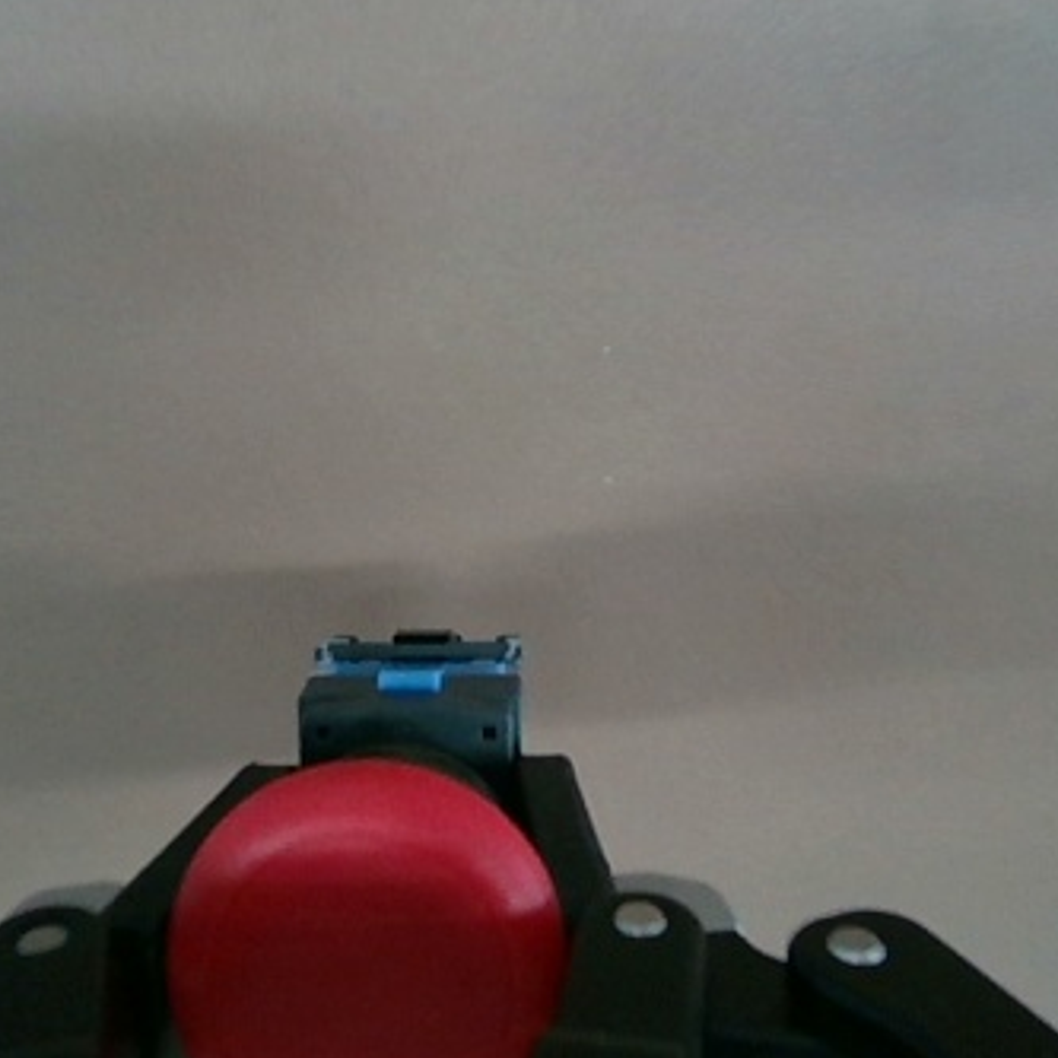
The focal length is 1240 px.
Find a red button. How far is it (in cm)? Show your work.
Position in the image: (366, 951)
Endpoints: (169, 934), (563, 934)
Apparent size = 563 − 169 = 394 px
Real size ≈ 3.8 cm
Depth = focal length × real size ÷ apparent size = 1240 × 3.8 ÷ 394 = 12.0 cm
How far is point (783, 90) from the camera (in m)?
0.206
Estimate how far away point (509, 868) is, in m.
0.120
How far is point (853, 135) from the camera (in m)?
0.209
